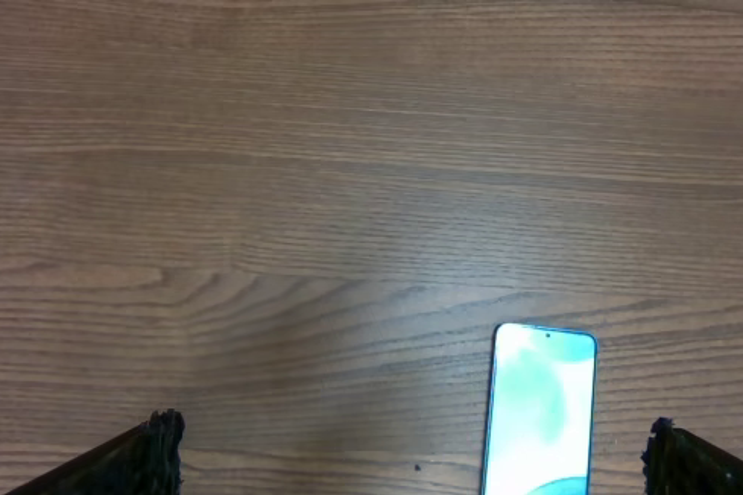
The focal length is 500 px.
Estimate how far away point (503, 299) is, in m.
0.367
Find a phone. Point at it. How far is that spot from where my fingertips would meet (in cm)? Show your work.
Where the fingertips would meet: pixel (414, 449), depth ≈ 9.5 cm
Phone: pixel (544, 357), depth ≈ 35.4 cm
Ahead = object depth - fingertip depth = 35.4 - 9.5 = 25.9 cm
Right of the fingertips ≈ 9.1 cm
Down from the fingertips ≈ 2.6 cm
Straight-line distance = √(ahead² + right² + down²) = √(25.9² + 9.1² + 2.6²) = 27.6 cm
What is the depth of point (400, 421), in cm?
34.7
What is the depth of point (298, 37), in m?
0.384
